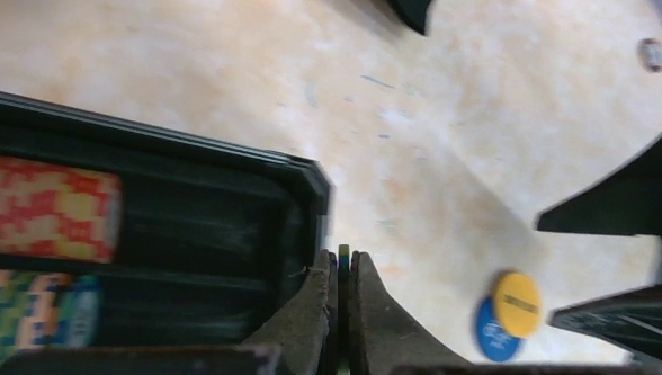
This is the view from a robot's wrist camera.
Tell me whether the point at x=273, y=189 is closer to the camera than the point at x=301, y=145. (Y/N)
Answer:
Y
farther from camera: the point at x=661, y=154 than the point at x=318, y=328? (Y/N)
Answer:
Y
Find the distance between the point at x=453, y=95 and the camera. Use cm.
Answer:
37.5 cm
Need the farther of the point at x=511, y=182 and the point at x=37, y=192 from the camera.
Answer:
the point at x=511, y=182
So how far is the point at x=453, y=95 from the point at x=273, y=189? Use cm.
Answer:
19.1 cm
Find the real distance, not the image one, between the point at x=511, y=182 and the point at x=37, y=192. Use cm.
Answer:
32.5 cm
